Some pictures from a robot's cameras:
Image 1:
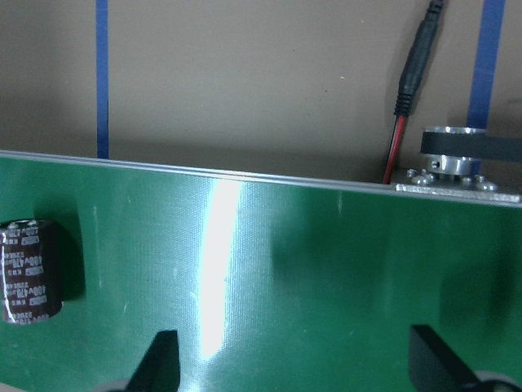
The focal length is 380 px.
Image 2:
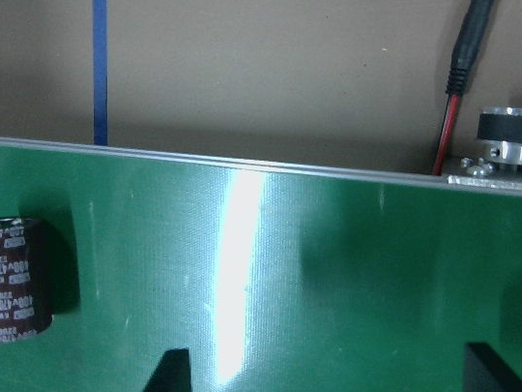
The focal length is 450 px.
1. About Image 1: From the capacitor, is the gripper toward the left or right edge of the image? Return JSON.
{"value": "right"}
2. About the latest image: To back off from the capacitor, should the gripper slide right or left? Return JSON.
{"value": "right"}
